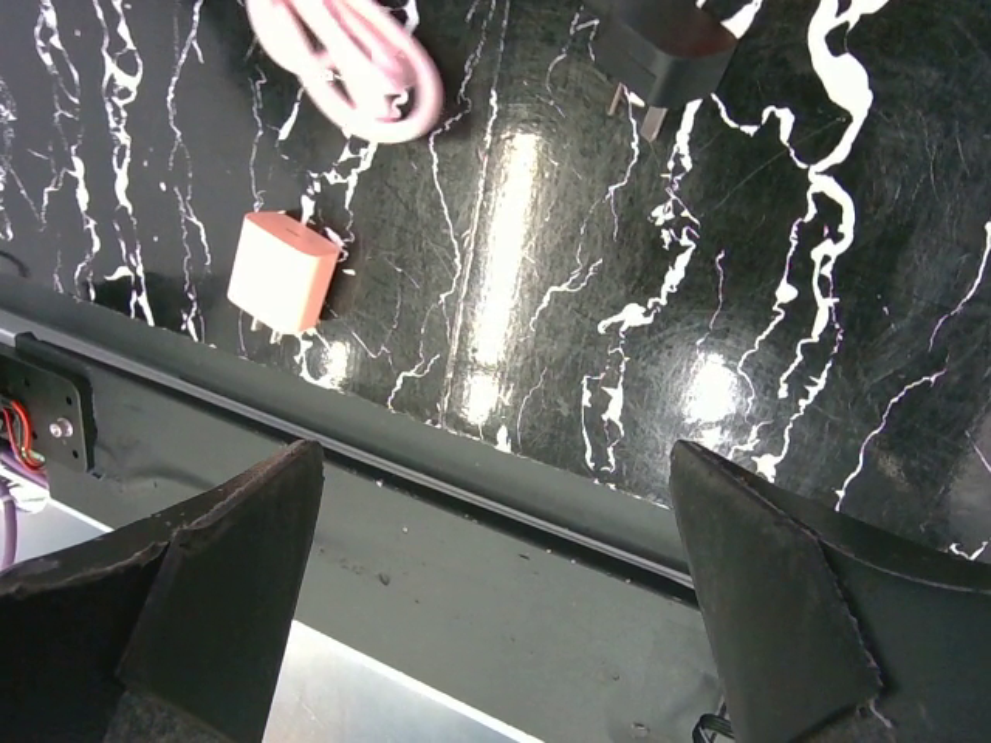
Operator: In standard image pixel coordinates, would the check x(the plug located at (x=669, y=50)) > x(the pink block located at (x=284, y=262)) pass?
Robot: yes
Operator: Switching sharp focus from the pink block located at (x=284, y=262) to the plug, should the focus distance move nearer or farther?
Robot: nearer
Operator: Before grasping, the arm should get the plug into the image centre. Should the camera yaw right or left?
Robot: right
Operator: If something struck the pink block located at (x=284, y=262) on its right as seen in the photo, would the pink block located at (x=284, y=262) move toward the edge or the middle of the frame?
Robot: the edge
